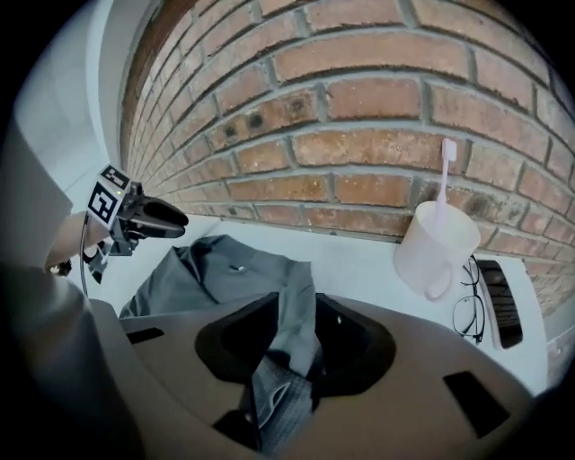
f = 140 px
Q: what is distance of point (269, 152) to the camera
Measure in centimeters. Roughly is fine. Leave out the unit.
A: 20
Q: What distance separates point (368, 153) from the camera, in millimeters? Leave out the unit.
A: 145
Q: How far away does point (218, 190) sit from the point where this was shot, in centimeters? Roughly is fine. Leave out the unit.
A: 32
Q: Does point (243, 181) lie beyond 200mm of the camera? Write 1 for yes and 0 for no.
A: 1
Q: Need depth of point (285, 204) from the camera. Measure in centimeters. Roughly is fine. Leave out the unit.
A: 26
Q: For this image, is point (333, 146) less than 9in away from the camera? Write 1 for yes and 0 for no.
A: 1
